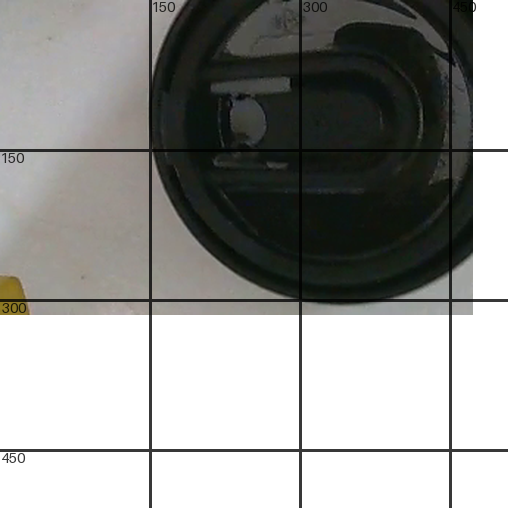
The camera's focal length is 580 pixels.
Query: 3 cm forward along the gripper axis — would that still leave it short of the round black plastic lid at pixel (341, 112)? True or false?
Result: true
